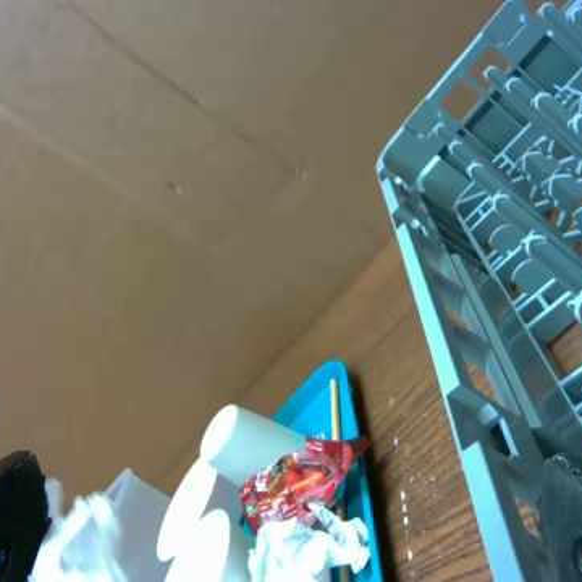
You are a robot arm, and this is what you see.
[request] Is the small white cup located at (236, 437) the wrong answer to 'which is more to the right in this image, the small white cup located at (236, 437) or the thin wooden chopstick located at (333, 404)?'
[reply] yes
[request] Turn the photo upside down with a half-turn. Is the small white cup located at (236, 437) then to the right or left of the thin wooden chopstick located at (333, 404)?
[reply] right
